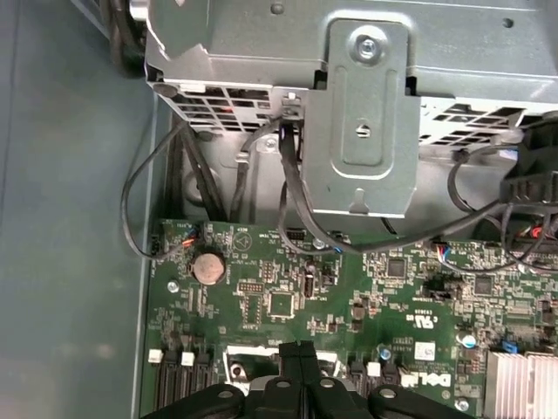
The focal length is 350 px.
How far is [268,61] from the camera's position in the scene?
0.494 feet

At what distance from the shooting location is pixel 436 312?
22.6 cm

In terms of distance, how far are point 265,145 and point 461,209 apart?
0.134 m

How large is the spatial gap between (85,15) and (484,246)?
257 mm

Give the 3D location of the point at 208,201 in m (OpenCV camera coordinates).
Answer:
(-0.047, -0.008, 0.240)

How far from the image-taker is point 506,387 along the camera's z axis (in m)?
0.216

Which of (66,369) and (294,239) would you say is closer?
(66,369)

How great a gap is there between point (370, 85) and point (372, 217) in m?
0.114

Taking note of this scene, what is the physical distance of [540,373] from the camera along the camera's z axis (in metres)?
0.216

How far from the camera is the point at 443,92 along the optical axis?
0.150 meters

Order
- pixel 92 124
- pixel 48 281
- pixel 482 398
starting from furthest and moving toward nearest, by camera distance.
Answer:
pixel 482 398 > pixel 92 124 > pixel 48 281

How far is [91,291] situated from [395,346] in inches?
7.28

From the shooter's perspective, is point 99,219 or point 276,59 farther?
point 99,219

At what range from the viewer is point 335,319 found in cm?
22.8

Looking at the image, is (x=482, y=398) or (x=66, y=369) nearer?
(x=66, y=369)

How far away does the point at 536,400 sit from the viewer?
21.5cm

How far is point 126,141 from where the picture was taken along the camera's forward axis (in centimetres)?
19.2

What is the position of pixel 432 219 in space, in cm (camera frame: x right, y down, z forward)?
(10.9, 0.5, 24.2)

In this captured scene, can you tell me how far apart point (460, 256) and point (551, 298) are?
66 millimetres

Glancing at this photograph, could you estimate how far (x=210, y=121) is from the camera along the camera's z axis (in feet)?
0.707

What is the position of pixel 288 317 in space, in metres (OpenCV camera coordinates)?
(0.007, 0.069, 0.228)

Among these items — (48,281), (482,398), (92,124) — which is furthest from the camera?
(482,398)

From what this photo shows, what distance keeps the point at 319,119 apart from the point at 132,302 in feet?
0.519
